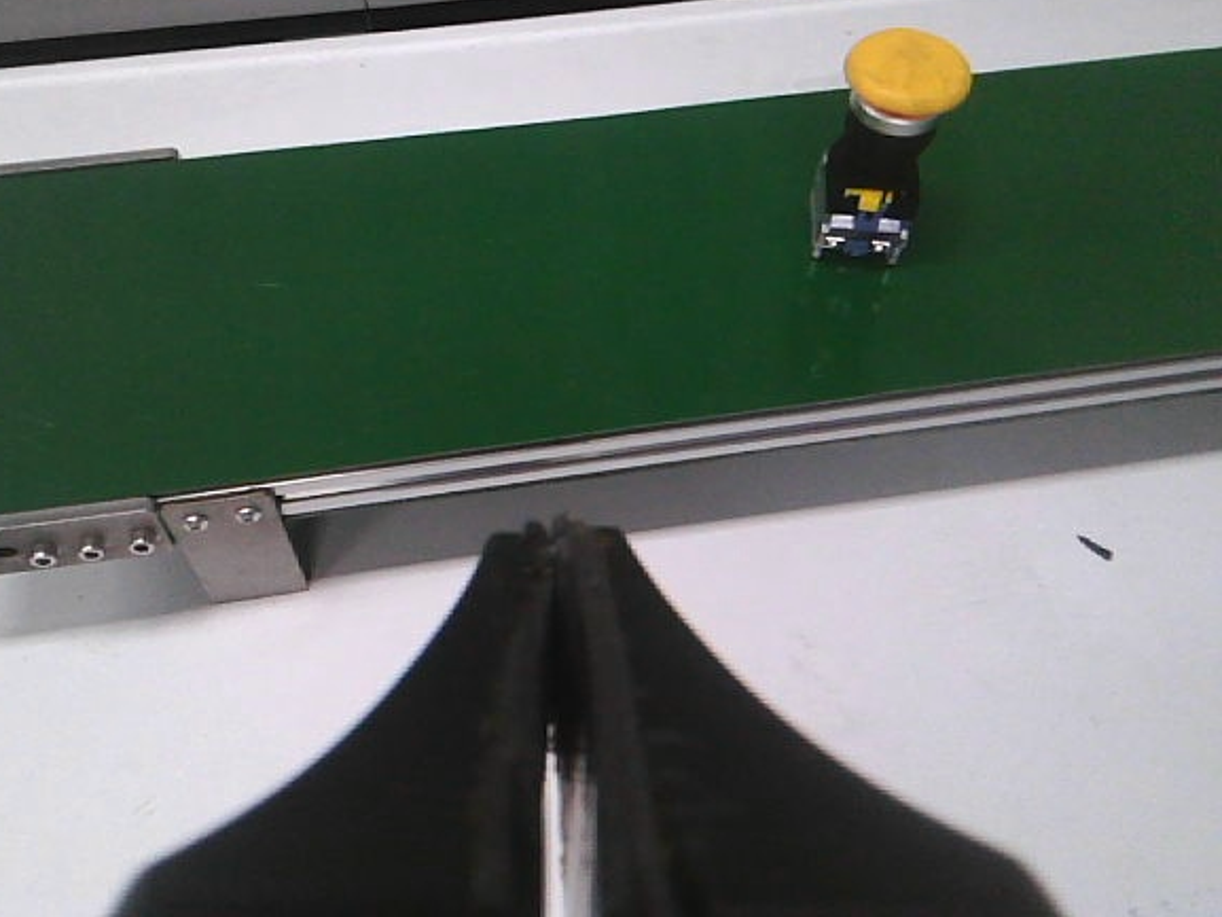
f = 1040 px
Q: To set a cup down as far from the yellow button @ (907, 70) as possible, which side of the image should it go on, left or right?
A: left
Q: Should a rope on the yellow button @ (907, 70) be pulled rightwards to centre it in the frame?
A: no
